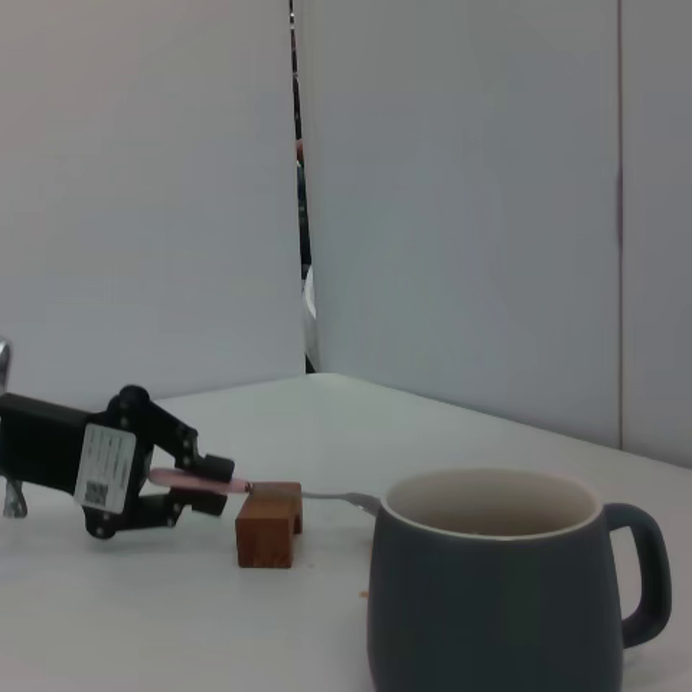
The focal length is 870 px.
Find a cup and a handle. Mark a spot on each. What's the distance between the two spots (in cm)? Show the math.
Cup: pixel (495, 584), depth ≈ 29.2 cm
Handle: pixel (649, 620), depth ≈ 34.6 cm
Offset in the image plane ≈ 8.1 cm
Depth offset = 34.6 - 29.2 = 5.4 cm
Total distance = sqrt(offset in the image plane^2 + depth offset^2) = sqrt(8.1^2 + 5.4^2) = 9.7 cm
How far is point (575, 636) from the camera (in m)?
0.297
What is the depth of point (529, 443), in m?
0.698
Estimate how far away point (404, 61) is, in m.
0.795
